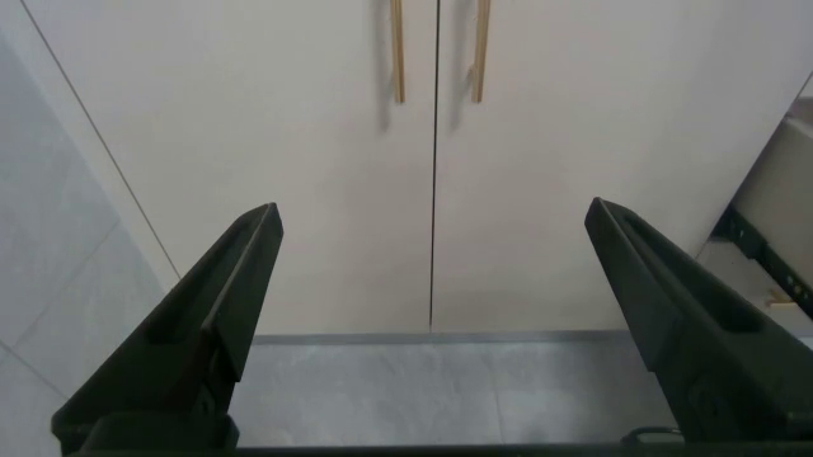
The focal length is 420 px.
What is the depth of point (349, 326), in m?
0.74
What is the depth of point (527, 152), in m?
0.50
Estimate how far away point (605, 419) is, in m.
0.76
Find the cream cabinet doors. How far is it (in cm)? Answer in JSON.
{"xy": [572, 165], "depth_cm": 51.4}
